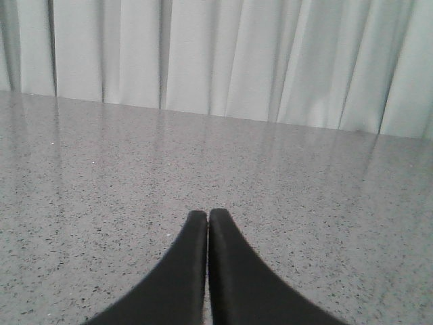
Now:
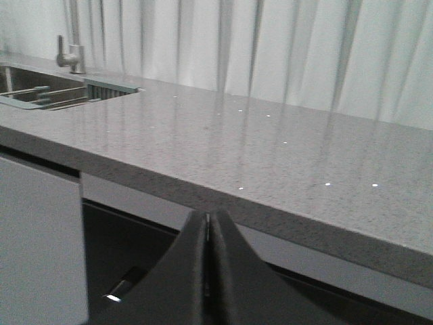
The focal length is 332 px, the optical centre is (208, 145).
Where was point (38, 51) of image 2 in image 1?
out of view
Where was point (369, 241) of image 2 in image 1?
out of view
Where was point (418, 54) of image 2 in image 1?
[241, 41]
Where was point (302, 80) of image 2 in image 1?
[117, 78]
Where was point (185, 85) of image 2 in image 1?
out of view
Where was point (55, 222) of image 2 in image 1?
out of view
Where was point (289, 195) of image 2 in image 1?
out of view
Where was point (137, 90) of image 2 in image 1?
out of view
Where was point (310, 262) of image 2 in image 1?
out of view
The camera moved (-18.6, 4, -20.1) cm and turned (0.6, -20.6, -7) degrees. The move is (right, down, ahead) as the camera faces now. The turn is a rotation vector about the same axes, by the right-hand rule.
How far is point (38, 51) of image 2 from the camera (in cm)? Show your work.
Same point in image 1: out of view, so can't triangulate
Depth by eye ≈ 147.4 cm
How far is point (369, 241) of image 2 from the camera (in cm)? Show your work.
Same point in image 1: out of view, so can't triangulate
Depth by eye ≈ 39.6 cm
